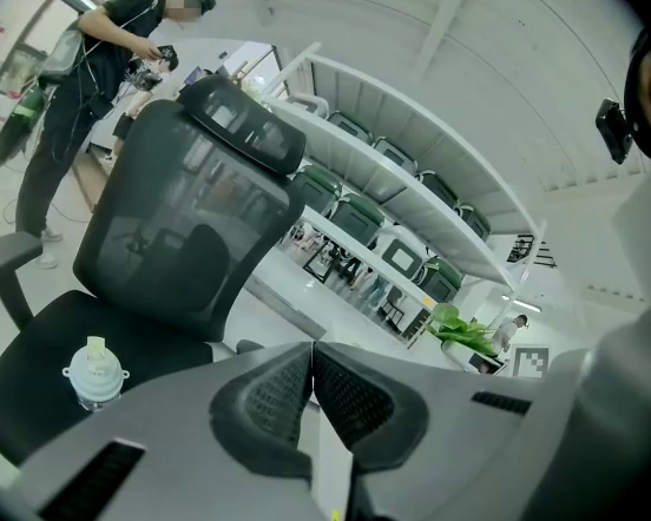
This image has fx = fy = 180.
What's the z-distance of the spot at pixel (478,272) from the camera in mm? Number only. 1202
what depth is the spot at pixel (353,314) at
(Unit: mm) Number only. 1443
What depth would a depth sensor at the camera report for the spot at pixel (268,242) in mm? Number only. 502
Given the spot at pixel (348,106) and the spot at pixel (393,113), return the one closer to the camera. spot at pixel (393,113)
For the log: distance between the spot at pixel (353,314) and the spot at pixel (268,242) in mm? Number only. 1135
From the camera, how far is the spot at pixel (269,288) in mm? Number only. 923
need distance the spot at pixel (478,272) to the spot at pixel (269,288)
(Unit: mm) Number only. 1545
